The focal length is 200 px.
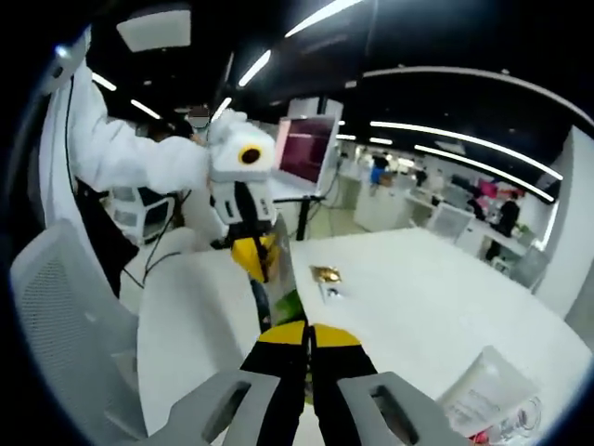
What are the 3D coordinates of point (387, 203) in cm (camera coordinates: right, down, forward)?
(105.7, -37.8, 251.3)

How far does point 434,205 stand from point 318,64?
224.9 centimetres

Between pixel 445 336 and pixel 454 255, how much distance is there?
0.538 metres

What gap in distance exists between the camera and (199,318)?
251 mm

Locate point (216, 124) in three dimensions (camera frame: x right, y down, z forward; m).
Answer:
(-0.109, -0.125, 0.187)

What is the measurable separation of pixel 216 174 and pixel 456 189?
4.315m

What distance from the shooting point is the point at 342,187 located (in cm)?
350.9

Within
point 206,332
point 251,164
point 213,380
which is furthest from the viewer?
point 206,332

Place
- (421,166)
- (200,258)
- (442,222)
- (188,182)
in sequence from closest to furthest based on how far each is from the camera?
(188,182)
(200,258)
(442,222)
(421,166)

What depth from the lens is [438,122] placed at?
2.981 meters

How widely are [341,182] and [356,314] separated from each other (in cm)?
337.2

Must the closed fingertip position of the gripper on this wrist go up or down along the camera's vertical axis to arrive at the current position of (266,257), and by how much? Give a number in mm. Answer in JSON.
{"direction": "up", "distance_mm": 29}

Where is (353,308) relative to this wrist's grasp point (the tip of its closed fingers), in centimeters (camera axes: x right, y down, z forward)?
(7.0, 8.7, 21.5)

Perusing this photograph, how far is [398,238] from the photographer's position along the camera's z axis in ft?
2.435

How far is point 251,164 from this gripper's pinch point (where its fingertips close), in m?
0.173

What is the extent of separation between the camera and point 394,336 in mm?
281

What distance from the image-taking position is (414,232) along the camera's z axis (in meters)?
0.857

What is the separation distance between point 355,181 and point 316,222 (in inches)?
46.10

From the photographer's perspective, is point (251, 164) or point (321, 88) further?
point (321, 88)

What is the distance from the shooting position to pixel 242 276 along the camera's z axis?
1.229ft

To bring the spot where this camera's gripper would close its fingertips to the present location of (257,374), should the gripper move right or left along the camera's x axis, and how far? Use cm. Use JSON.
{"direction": "left", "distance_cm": 2.9}

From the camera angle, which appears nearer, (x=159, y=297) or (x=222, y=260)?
(x=159, y=297)

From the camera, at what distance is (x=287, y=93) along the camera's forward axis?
53.8 cm

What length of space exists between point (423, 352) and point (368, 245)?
1.337 feet

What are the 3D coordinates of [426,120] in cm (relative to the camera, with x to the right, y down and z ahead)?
(249.6, -238.3, 316.8)

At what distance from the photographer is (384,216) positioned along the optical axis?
2554 mm
